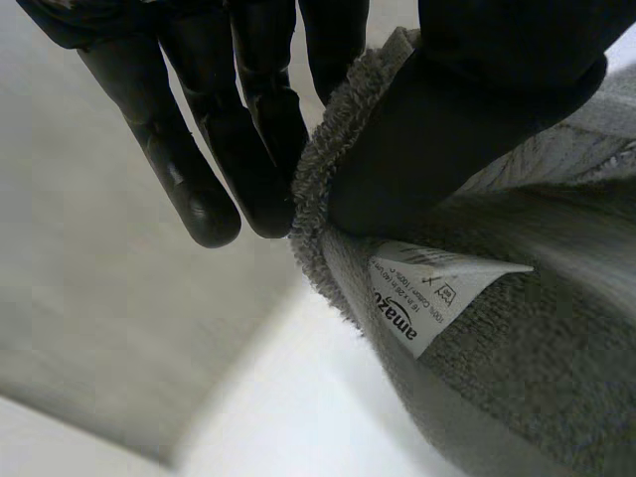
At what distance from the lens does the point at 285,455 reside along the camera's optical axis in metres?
0.40

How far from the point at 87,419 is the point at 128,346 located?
4.72 inches

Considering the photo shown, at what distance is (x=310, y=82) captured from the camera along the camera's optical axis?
1.972 ft

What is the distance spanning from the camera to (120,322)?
0.56 meters

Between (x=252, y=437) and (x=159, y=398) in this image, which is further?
(x=159, y=398)

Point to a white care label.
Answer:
[427, 292]

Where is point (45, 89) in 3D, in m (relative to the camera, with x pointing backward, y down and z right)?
(-0.482, -0.189, -0.341)

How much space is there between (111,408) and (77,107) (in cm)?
42.6

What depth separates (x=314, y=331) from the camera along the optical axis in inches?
19.93

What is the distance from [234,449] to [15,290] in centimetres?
35.0

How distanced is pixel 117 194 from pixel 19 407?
1.007 ft

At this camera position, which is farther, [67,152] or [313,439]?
[67,152]

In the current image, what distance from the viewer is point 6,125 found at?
473mm

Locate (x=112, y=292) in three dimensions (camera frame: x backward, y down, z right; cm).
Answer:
(-54.7, 7.2, -29.1)

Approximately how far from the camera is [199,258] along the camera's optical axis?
1.912 ft

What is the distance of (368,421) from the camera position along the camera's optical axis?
1.142 feet

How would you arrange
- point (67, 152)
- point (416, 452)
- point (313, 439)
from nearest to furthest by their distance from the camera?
point (416, 452) → point (313, 439) → point (67, 152)

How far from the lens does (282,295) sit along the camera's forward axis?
2.092 feet
